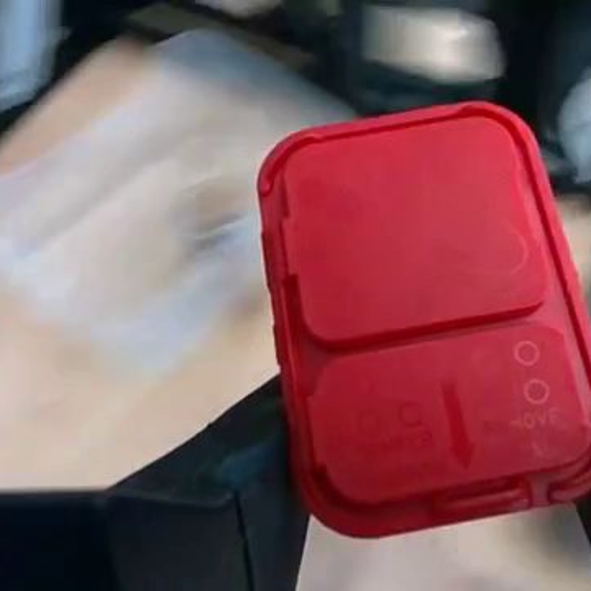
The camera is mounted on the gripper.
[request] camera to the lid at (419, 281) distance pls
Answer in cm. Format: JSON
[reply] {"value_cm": 8.4}
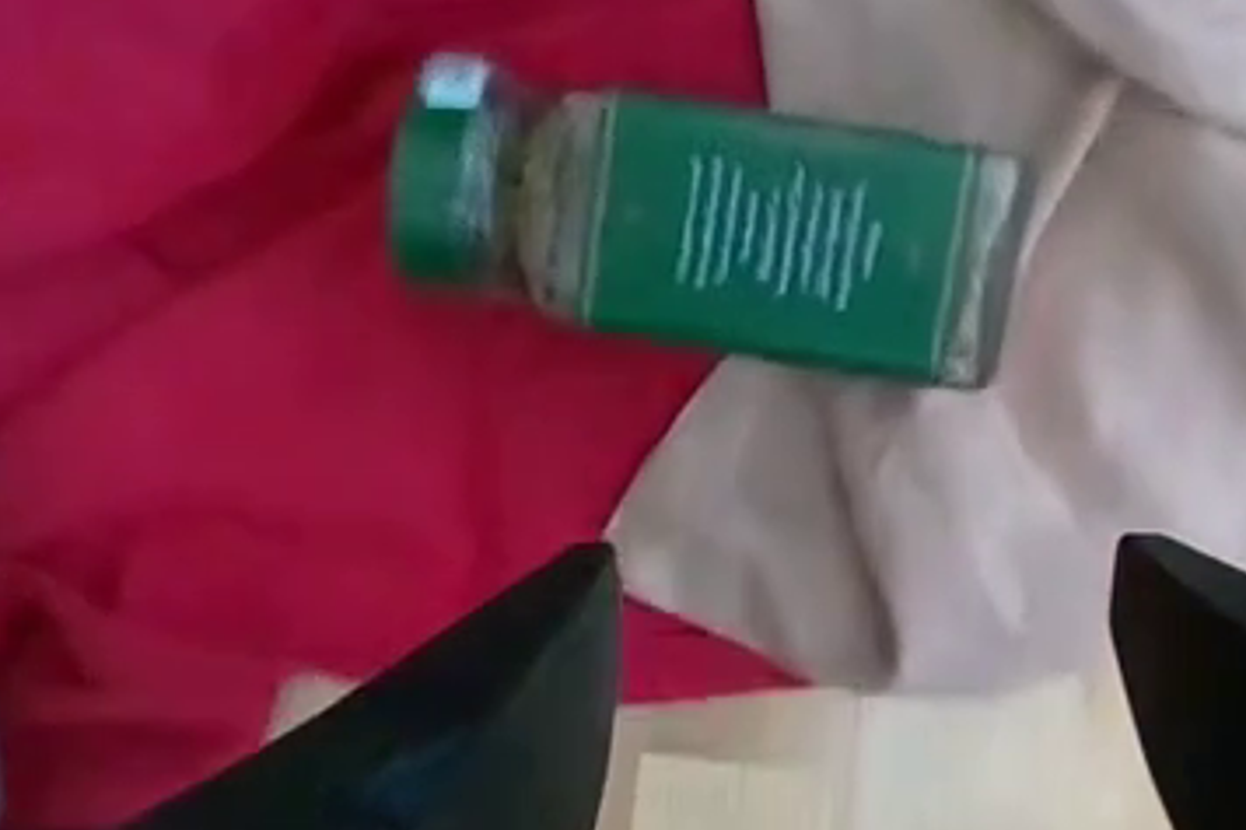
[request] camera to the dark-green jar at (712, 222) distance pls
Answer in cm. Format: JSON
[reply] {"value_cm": 19.4}
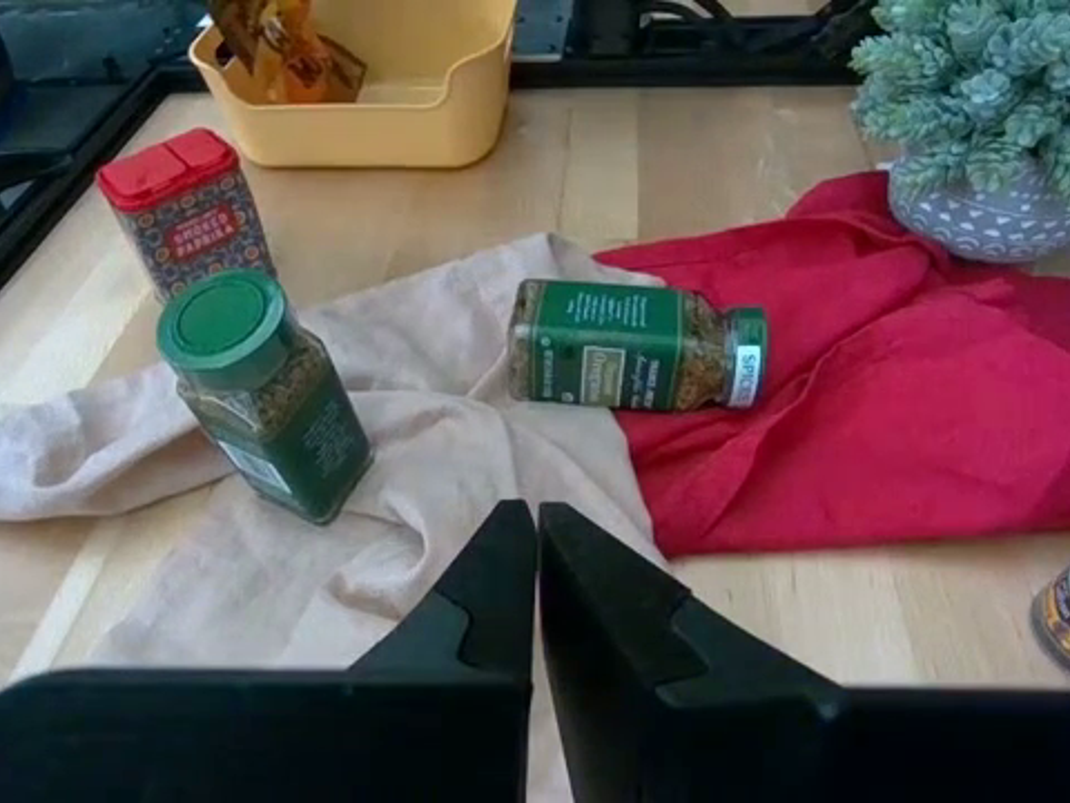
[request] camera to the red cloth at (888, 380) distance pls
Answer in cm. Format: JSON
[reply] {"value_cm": 29.3}
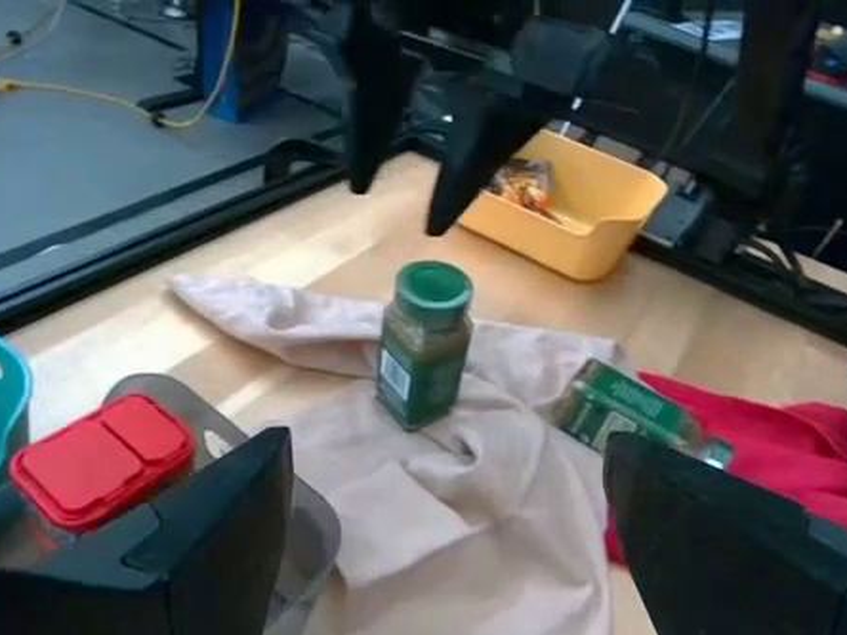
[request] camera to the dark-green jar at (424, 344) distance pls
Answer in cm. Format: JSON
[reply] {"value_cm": 35.7}
